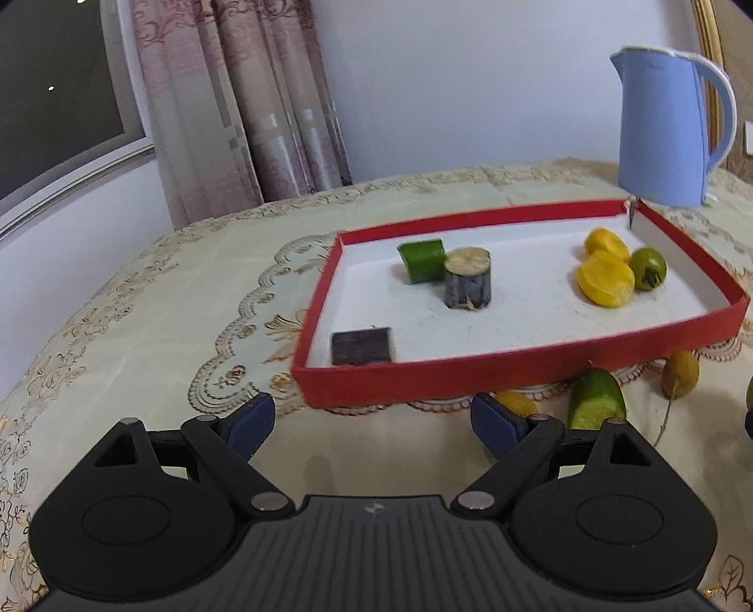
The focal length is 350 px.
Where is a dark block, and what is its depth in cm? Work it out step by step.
Location: (362, 347)
Edges: (331, 348), (390, 345)
Size in the image = √((390 - 331)² + (348 - 345)²) = 59 px
Physical size ≈ 3.2 cm
Distance = focal length · physical size / size in the image = 350 · 3.2 / 59 = 19.0 cm
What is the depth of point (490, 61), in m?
0.886
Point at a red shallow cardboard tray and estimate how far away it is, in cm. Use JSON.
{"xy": [448, 374], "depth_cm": 17.4}
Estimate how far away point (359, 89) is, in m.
1.101
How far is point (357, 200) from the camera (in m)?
0.517
